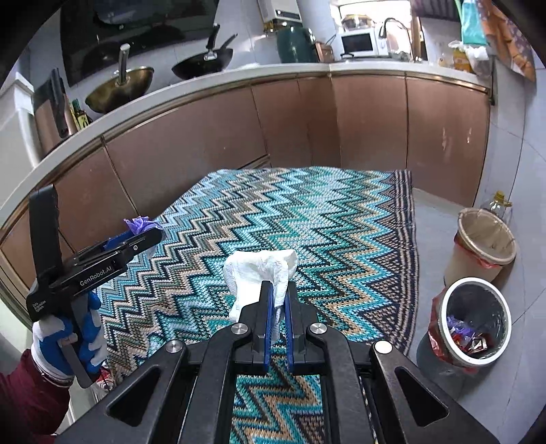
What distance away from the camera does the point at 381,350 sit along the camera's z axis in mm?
61

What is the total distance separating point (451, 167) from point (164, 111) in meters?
1.28

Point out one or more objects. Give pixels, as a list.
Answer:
- grey bin [472, 324]
- beige bin [484, 242]

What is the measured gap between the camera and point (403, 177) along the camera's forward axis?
387 mm

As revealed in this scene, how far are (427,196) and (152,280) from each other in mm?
1310

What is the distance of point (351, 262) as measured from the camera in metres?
0.28

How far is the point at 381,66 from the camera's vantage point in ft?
2.35

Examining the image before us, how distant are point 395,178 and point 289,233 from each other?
0.878 ft

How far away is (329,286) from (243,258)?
6.15 inches

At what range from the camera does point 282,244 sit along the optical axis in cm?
33.8

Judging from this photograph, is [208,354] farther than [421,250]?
No

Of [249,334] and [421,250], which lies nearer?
[249,334]

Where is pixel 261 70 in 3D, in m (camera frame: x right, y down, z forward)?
(-0.065, -0.647, 0.654)

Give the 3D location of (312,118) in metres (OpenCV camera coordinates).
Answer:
(0.181, -0.596, 0.977)

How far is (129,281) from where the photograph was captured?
33.8 centimetres

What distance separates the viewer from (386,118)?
90.1 cm

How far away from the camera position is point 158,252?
15.44 inches

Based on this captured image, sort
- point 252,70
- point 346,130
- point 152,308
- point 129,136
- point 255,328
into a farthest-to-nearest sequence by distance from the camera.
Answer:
point 346,130 → point 252,70 → point 129,136 → point 152,308 → point 255,328
